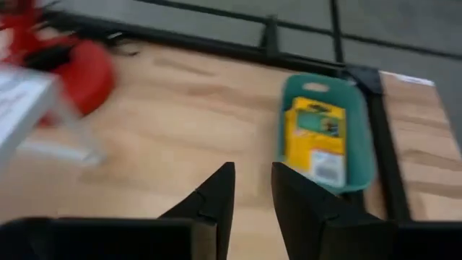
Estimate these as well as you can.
> right or left: which way should the yellow-and-green crayon box at (314, 139) be moved, in this photo, to come into line with the gripper?
left
> What is the camera-frame offset (left/right, up/down, forward/back) of the teal tray at (359, 137) relative to the yellow-and-green crayon box at (314, 139)?
right 0.052 meters / up 0.002 meters / back 0.010 meters
